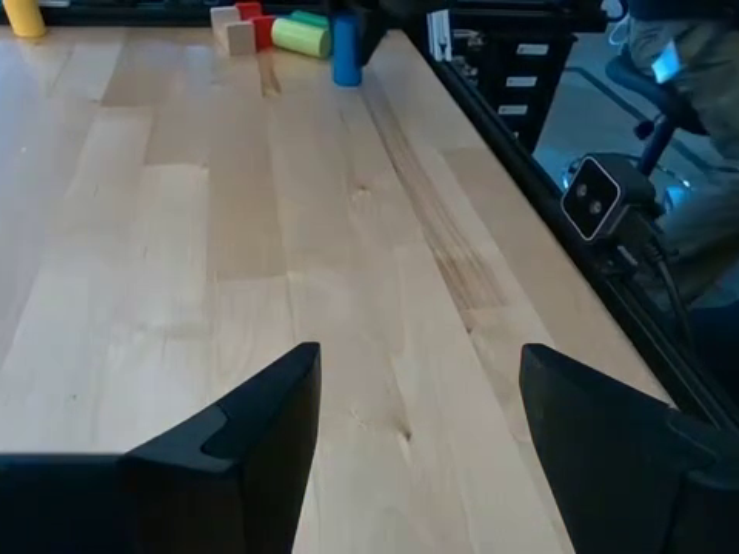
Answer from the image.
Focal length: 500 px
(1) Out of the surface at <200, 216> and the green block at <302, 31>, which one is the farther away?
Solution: The green block at <302, 31>
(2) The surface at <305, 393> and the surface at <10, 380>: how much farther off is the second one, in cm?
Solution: 14 cm
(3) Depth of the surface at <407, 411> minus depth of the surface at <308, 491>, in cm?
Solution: 3 cm
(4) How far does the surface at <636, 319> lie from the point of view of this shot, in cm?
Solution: 28 cm
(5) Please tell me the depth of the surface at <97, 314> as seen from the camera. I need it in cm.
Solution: 26 cm
